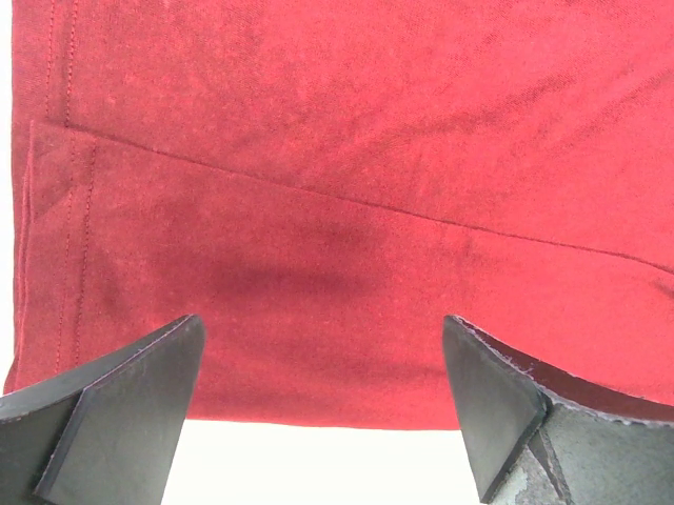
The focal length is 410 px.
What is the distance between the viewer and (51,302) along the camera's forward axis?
178 mm

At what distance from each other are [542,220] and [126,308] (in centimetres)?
21.2

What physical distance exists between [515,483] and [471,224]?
0.142 meters

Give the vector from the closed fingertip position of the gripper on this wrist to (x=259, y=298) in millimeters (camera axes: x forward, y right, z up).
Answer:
(49, -32, 4)

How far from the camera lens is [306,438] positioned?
226 millimetres

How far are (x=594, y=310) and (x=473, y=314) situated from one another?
0.264ft

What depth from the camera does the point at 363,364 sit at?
220mm

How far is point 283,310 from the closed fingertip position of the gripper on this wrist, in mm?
58

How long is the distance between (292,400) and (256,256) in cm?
8.2

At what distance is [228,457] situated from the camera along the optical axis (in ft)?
0.719

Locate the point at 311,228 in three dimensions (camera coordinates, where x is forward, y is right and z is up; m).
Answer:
(0.192, -0.015, 0.013)

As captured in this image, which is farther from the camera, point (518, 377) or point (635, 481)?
point (518, 377)

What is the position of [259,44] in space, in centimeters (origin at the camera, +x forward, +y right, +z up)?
(16.6, -3.4, 8.6)

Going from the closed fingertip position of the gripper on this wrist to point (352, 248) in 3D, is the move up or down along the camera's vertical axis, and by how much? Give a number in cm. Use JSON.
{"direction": "up", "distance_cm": 2.8}

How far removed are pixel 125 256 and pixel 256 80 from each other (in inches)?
3.73

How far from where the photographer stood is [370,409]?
23.0 centimetres

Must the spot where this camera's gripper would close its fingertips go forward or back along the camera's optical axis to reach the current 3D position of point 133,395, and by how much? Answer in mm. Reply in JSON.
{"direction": "back", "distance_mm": 52}

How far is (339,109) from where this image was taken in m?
0.180

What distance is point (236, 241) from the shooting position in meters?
0.187

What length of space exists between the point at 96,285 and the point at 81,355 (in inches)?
1.38

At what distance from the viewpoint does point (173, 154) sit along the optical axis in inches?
6.78

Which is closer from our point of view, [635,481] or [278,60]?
[635,481]

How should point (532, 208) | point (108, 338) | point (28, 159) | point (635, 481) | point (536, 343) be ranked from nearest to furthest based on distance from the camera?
point (635, 481) < point (28, 159) < point (108, 338) < point (532, 208) < point (536, 343)

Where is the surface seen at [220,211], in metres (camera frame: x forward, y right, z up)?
(0.182, -0.055, 0.019)

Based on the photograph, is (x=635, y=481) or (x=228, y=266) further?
(x=228, y=266)

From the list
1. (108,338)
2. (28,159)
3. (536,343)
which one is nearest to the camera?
(28,159)

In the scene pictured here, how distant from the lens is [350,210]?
19.4 cm
